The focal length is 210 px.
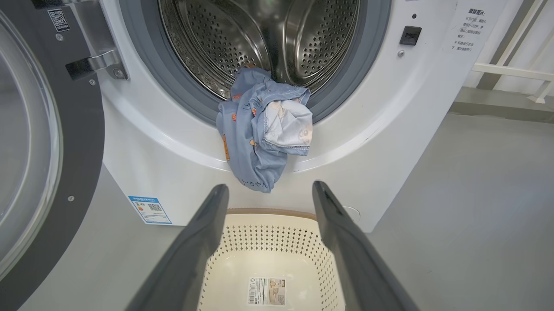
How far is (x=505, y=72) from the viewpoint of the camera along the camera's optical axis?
1.031 metres

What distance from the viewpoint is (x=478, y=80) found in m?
1.173

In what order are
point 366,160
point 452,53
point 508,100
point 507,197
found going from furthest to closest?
point 508,100, point 507,197, point 366,160, point 452,53

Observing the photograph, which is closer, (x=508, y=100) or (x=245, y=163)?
(x=245, y=163)

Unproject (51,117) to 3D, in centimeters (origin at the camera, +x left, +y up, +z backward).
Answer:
(22.1, 3.4, -19.7)

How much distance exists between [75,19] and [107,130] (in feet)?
0.539

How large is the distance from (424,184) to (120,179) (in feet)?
2.678

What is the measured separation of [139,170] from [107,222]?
0.266 metres

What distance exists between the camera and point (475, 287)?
42.3cm

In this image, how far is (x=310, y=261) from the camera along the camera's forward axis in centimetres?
45.4

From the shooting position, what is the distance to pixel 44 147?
195 millimetres

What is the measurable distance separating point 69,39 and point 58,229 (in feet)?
0.688

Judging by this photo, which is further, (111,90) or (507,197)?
(507,197)

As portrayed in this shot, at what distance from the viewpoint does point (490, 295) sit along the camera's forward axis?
0.410 meters

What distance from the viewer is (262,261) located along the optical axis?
0.458 m

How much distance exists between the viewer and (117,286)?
1.342 ft

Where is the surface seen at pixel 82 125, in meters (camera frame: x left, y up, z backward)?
(0.223, 0.030, -0.235)

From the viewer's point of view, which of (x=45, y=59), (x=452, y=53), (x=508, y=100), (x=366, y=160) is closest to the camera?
(x=45, y=59)

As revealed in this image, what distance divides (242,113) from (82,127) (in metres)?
0.191

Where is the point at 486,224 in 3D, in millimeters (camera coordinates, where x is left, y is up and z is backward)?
(-578, -200, -546)

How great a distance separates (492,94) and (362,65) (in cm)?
143.7

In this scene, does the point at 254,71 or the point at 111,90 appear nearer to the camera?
the point at 111,90

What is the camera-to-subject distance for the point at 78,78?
223 millimetres
